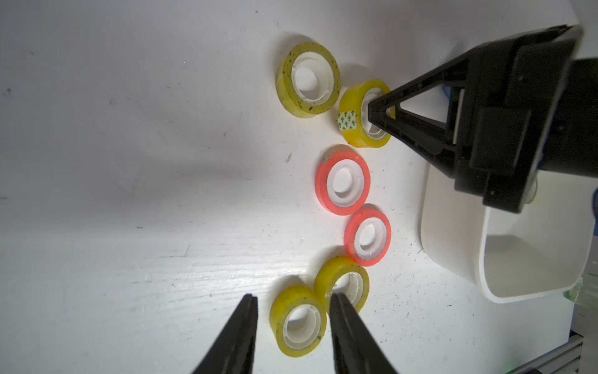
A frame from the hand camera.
Distance of the pink roll seen at (321, 183) from the lens? Use mm. No need to be exact. Say it as you would aloud. One hundred seventy-five millimetres.
camera to the surface at (257, 265) distance pls
Use mm. No need to be exact. Say it as you would aloud. One hundred sixty-seven millimetres.
I want to know how far the neighbour roll seen at (323, 278) is from the camera. Use mm. No need to be exact. Say it as you would aloud. One hundred eighty-one millimetres.
Okay, the surface at (391, 21) versus the yellow roll seen at (281, 310): which one's closer to the camera? The yellow roll seen at (281, 310).
